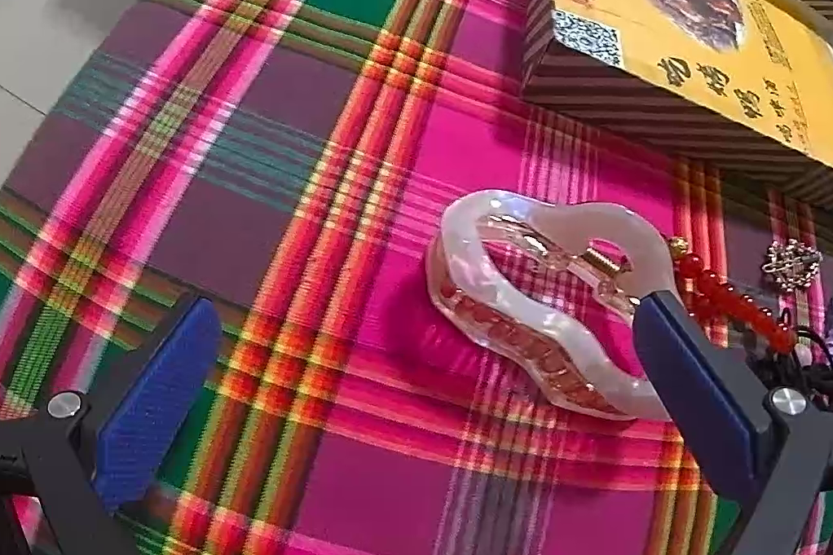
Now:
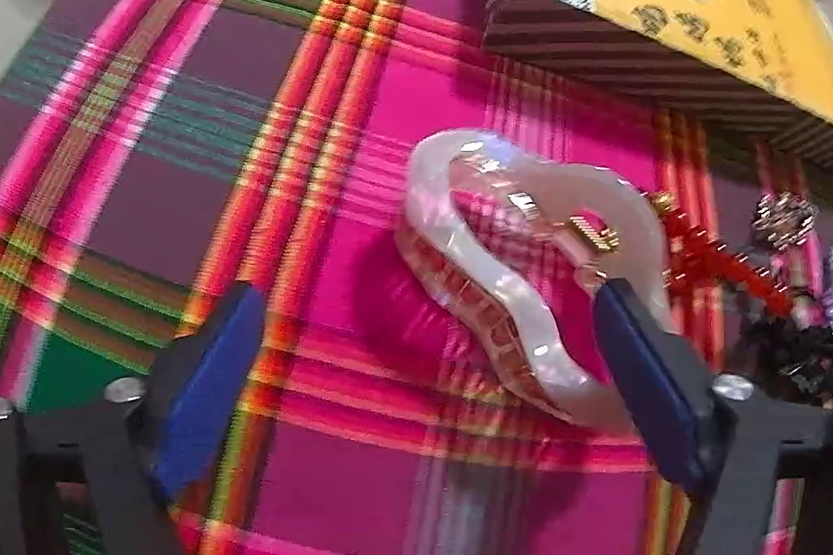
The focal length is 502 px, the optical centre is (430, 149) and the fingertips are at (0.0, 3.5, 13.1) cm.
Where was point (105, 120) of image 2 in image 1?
[166, 146]
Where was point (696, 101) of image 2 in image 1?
[714, 151]
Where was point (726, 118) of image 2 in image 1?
[742, 167]
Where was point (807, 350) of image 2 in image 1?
[808, 385]
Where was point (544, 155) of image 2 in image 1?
[573, 199]
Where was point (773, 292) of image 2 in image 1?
[777, 331]
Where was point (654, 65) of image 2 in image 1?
[677, 119]
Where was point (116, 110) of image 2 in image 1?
[178, 138]
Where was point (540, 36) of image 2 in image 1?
[573, 88]
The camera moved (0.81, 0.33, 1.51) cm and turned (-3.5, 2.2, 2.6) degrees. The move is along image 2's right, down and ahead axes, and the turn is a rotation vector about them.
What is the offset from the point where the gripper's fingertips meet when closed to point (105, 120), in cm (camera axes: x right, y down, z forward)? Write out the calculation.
Match in image 1: (166, 146)
Lens distortion: too large to triangulate
Depth by eye ≈ 13.6 cm
Right of the camera ≈ -10.4 cm
Down from the camera ≈ -0.9 cm
Offset = (right, down, depth) − fingertips = (-10.4, -0.9, 13.6) − (0.0, 3.5, 13.1) = (-10.4, -4.4, 0.5) cm
Would closing now pinch that exact spot? no
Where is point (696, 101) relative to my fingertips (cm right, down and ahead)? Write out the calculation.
Match in image 1: (714, 151)
Lens distortion: too large to triangulate
Depth by eye ≈ 19.1 cm
Right of the camera ≈ 11.3 cm
Down from the camera ≈ -2.0 cm
Offset = (right, down, depth) − fingertips = (11.3, -2.0, 19.1) − (0.0, 3.5, 13.1) = (11.3, -5.5, 6.0) cm
Would closing now pinch that exact spot? no
